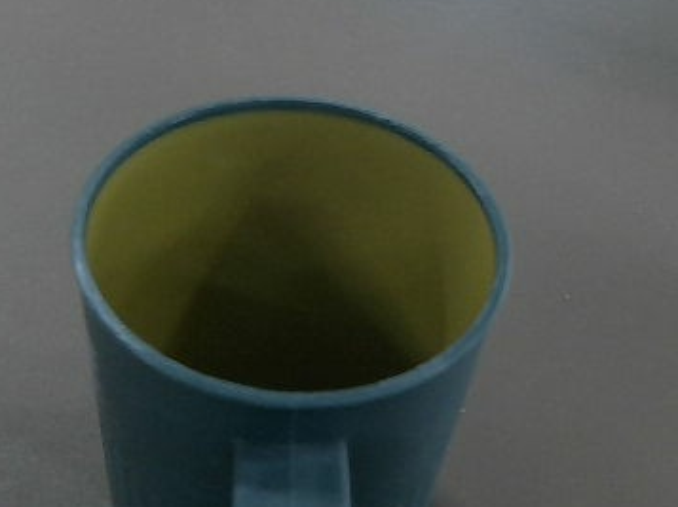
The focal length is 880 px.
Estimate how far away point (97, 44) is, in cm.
38.9
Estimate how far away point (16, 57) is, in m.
0.376
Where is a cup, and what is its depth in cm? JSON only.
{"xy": [289, 262], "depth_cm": 21.6}
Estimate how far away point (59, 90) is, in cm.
36.0
